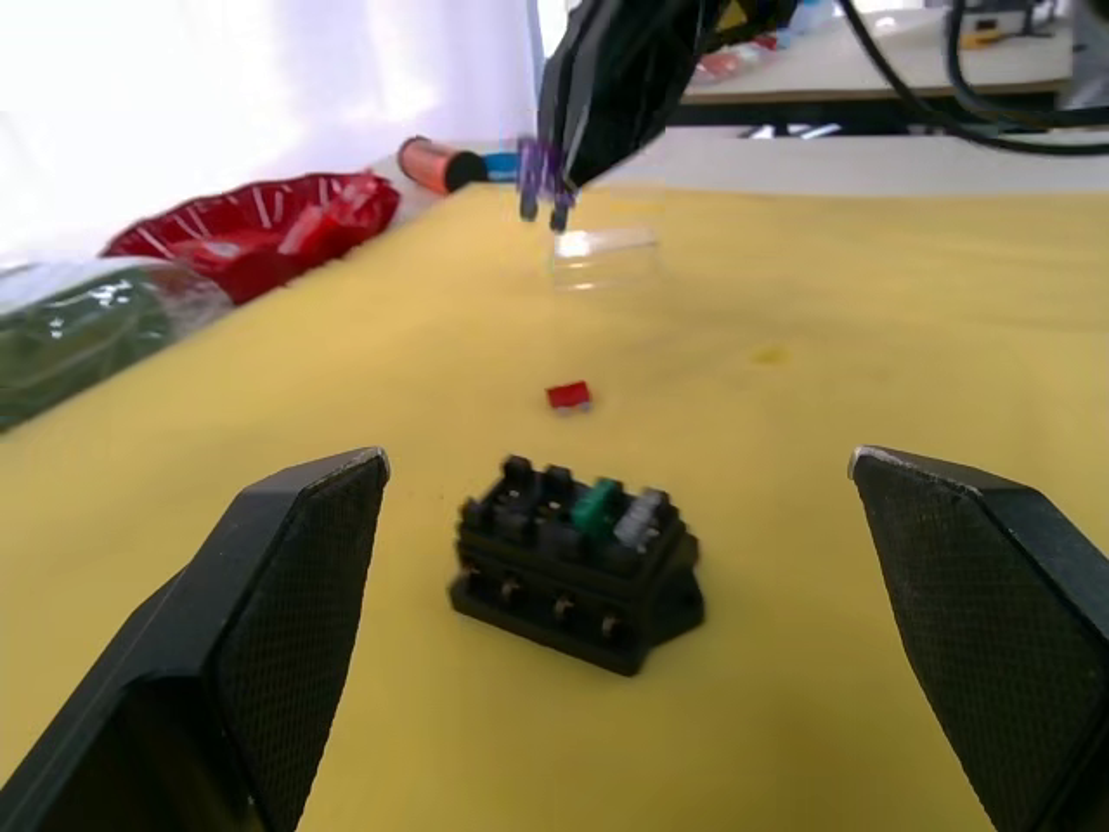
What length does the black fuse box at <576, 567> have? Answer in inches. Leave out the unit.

2.9

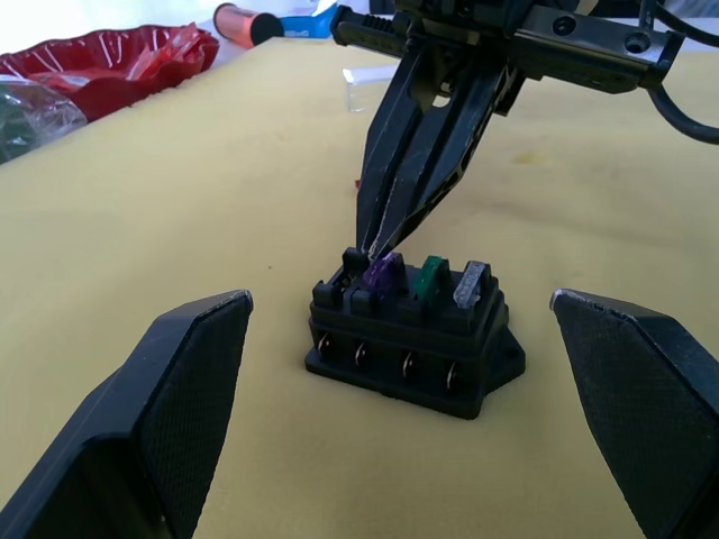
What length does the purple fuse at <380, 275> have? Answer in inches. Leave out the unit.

0.6

